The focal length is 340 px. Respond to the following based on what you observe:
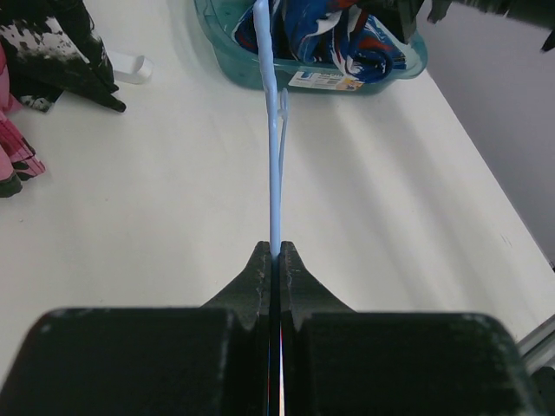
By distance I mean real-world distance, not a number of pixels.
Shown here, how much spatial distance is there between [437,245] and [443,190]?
10.8 centimetres

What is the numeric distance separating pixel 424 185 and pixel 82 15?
513 millimetres

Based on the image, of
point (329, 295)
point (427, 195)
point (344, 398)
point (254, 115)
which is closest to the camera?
point (344, 398)

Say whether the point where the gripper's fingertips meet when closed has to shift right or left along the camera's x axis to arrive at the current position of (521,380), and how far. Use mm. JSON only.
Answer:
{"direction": "right", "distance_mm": 24}

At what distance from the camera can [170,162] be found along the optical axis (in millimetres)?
427

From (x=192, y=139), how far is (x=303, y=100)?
19.7 centimetres

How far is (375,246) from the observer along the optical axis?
476 mm

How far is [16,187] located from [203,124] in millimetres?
230

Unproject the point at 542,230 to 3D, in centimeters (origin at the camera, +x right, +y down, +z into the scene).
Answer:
(51.0, 4.7, 64.0)

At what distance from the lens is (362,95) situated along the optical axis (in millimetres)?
592

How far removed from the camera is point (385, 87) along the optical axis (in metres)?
0.575

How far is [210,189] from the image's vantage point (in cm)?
43.0

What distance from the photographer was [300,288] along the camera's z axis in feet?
0.302

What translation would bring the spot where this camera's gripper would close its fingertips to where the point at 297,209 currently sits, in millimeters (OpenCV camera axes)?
(26, -15, 310)

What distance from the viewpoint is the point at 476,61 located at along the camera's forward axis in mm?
670

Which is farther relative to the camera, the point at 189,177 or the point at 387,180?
the point at 387,180

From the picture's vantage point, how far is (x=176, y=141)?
0.441 metres

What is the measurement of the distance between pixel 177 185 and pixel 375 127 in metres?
0.347

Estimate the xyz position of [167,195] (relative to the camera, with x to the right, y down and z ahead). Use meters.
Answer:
(-0.135, -0.014, 0.409)

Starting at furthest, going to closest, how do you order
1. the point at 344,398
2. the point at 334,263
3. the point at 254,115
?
the point at 254,115, the point at 334,263, the point at 344,398

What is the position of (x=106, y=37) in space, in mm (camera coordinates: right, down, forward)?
(-244, -239, 471)

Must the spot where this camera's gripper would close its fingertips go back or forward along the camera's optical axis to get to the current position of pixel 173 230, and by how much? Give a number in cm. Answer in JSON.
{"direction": "forward", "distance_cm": 24.6}

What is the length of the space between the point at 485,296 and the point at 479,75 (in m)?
0.446

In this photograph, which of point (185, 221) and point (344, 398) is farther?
point (185, 221)

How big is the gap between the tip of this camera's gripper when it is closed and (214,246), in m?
0.266

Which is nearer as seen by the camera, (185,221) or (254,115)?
(185,221)

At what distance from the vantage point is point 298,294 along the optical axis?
0.088 meters
